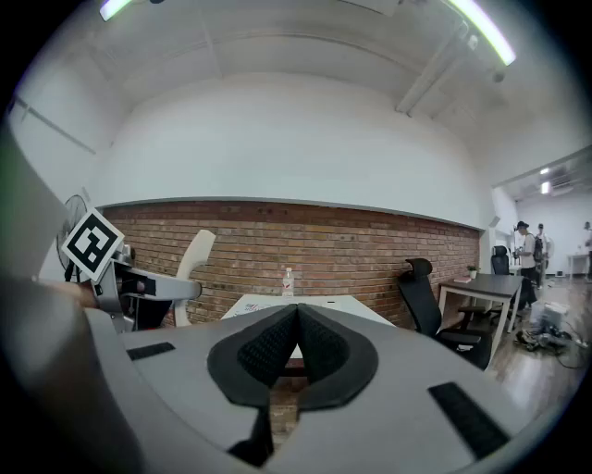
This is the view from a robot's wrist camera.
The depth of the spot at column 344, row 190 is 95.1 centimetres.
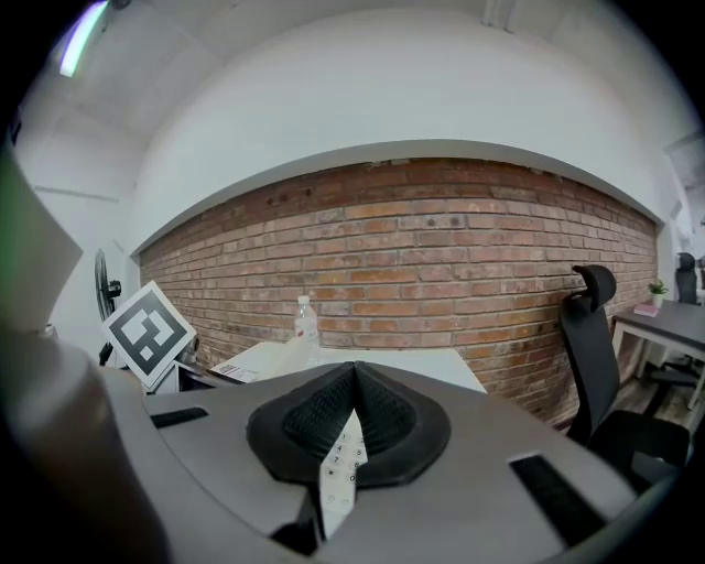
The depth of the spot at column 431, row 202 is 52.2 centimetres.
